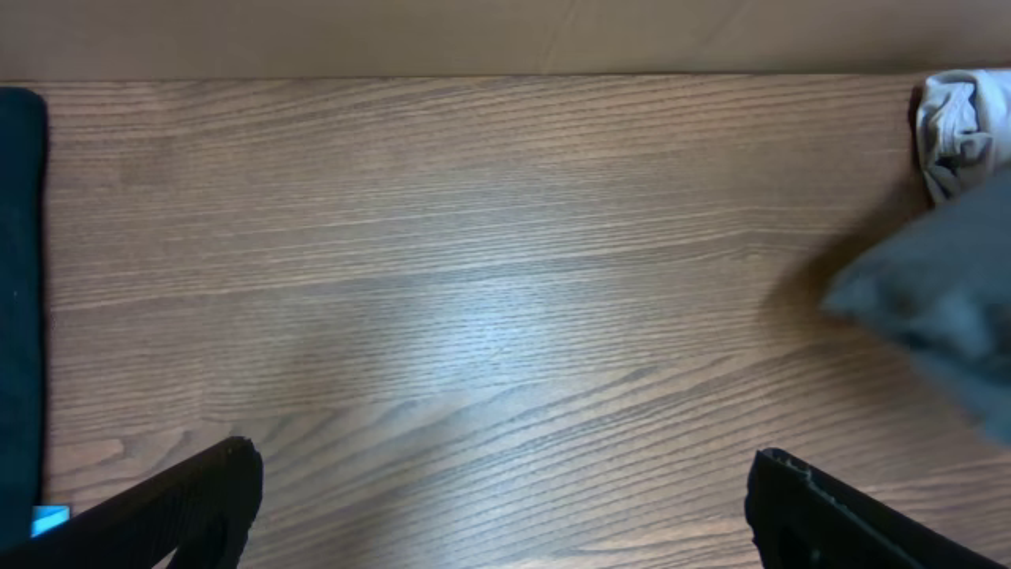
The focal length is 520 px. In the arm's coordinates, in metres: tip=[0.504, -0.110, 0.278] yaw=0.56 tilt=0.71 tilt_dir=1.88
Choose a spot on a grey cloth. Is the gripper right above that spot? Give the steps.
Grey cloth: at (924, 290)
Where the gripper would land: (424, 420)
Offset right in the picture ~ 0.295 m
Offset up in the picture ~ 0.082 m
Picture right, in the arm's axes = (cos(yaw), sin(yaw)) = (cos(0.56), sin(0.56)) = (0.847, 0.531)
Picture up, in the arm's axes = (-sin(yaw), cos(yaw)) = (-0.531, 0.847)
Move = offset right * picture right + offset up * picture up = 0.295 * (0.847, 0.531) + 0.082 * (-0.531, 0.847) = (0.206, 0.226) m
Goal = tip + move = (0.504, -0.110) + (0.206, 0.226) = (0.710, 0.116) m
Length of the move = sqrt(0.206**2 + 0.226**2) = 0.306 m
Lined up (within 0.02 m)? 0.306 >= 0.02, so no
